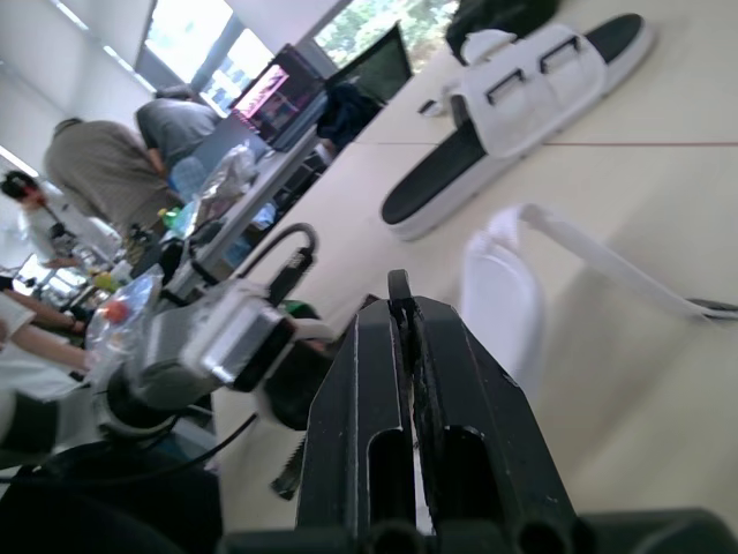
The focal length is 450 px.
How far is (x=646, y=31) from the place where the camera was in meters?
0.322

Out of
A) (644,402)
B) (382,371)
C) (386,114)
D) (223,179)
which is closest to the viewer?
(382,371)

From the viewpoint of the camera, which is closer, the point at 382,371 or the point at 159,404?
the point at 382,371

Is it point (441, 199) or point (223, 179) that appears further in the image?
point (223, 179)

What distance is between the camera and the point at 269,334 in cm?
20.1

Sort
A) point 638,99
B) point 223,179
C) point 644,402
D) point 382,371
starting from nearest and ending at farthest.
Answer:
point 382,371, point 644,402, point 638,99, point 223,179

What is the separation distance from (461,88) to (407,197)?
0.103 m

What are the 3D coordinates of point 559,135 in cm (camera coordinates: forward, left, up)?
(34.5, -14.5, 11.3)

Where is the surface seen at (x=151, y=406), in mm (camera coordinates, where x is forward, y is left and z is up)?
(339, 168, -96)

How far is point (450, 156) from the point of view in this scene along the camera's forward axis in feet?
1.303

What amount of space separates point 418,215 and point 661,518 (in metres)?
0.337

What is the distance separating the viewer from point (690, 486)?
6.01 inches

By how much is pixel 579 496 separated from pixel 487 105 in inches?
10.78

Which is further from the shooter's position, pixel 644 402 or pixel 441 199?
pixel 441 199

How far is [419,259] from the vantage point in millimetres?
379

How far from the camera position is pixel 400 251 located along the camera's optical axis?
41.1cm

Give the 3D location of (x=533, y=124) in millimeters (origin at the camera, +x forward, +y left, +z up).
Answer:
(337, -121, 118)

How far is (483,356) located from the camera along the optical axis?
7.3 cm

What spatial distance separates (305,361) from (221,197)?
1291 mm

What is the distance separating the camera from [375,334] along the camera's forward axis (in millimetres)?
79

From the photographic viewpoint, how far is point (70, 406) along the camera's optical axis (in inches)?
14.20

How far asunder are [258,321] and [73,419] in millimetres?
262

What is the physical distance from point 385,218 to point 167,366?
0.717ft
